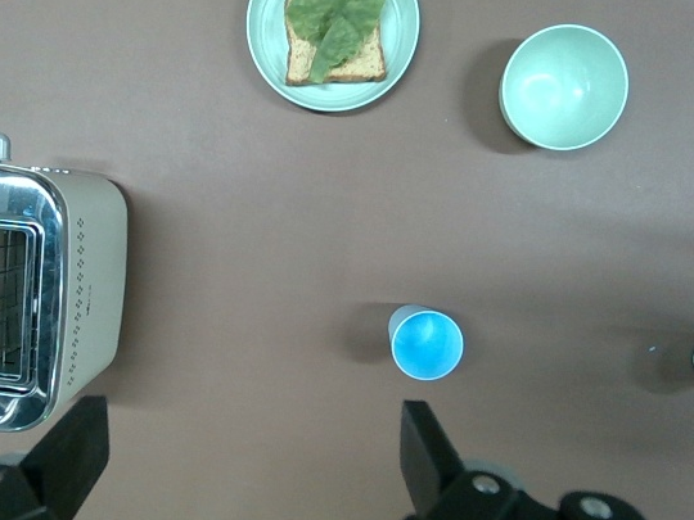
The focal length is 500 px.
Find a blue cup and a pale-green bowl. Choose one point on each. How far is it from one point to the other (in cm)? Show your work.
Blue cup: pixel (427, 339), depth ≈ 59.8 cm
Pale-green bowl: pixel (563, 86), depth ≈ 58.0 cm
Gap across the image ≈ 33.8 cm
Depth gap = 59.8 − 58.0 = 1.8 cm
Distance = √(gap across the image² + depth gap²) = √(33.8² + 1.8²) = 33.8 cm
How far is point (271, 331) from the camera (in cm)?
63.1
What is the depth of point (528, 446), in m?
0.631
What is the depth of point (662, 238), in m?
0.602
